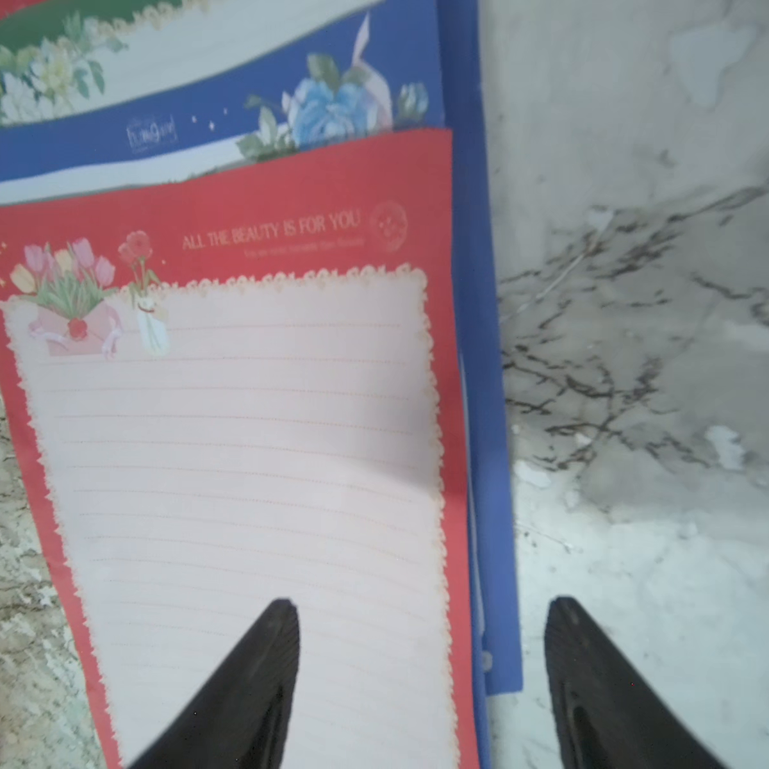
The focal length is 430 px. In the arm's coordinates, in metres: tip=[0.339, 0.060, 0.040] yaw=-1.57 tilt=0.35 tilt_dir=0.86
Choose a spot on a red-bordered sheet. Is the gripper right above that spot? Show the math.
Red-bordered sheet: at (225, 432)
Where the gripper would land: (442, 544)
Gap right in the image: about -0.073 m
Gap up in the image: about 0.023 m
Image right, in the arm's axes = (cos(yaw), sin(yaw)) = (cos(-1.57), sin(-1.57)) = (0.001, -1.000)
Image up, in the arm's axes = (-sin(yaw), cos(yaw)) = (1.000, 0.001)
Move = gap right * image right + gap up * image up = -0.073 * (0.001, -1.000) + 0.023 * (1.000, 0.001) = (0.023, 0.073) m
New position = tip + move = (0.339, 0.060) + (0.023, 0.073) = (0.362, 0.133) m
Distance to move = sqrt(0.023^2 + 0.073^2) = 0.077 m
Lined up (within 0.02 m)? 0.077 >= 0.02, so no
